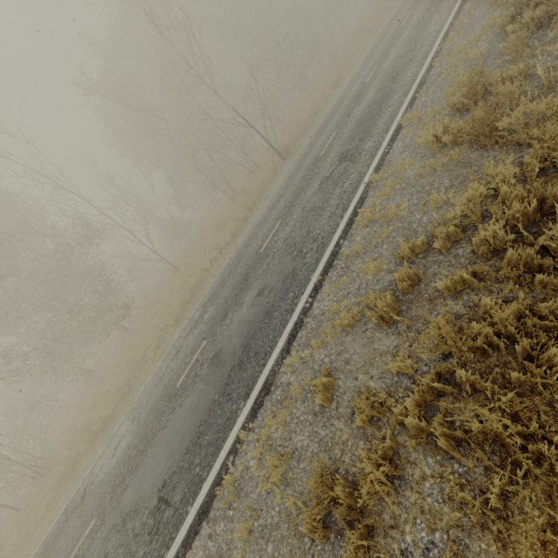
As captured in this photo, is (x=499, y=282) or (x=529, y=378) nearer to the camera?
(x=529, y=378)

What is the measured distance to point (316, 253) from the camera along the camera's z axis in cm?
693

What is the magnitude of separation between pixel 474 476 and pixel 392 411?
91 centimetres

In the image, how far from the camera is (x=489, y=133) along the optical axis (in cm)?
482

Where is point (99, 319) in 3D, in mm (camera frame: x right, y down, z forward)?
(-12543, 2838, 19531)

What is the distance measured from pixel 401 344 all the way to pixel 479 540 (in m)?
2.01

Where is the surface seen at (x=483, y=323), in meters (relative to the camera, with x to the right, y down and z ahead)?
(2.31, 0.51, 3.15)

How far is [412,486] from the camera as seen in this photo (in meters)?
2.87

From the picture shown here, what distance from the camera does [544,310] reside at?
9.27 ft

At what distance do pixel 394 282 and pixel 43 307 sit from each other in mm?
19500

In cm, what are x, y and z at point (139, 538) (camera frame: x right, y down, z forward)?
(-264, 493, 530)

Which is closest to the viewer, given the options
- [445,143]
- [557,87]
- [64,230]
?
[557,87]

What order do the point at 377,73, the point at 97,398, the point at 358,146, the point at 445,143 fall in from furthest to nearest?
the point at 97,398, the point at 377,73, the point at 358,146, the point at 445,143

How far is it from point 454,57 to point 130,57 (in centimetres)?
3014

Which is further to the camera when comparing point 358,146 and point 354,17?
point 354,17

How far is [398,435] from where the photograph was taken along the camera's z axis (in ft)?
10.7

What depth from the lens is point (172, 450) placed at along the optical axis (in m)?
6.29

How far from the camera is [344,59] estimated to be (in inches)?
918

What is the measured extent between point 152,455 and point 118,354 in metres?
14.7

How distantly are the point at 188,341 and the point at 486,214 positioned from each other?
29.7 feet

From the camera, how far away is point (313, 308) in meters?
5.90

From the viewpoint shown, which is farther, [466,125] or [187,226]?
[187,226]

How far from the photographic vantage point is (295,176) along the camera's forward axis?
12492 mm
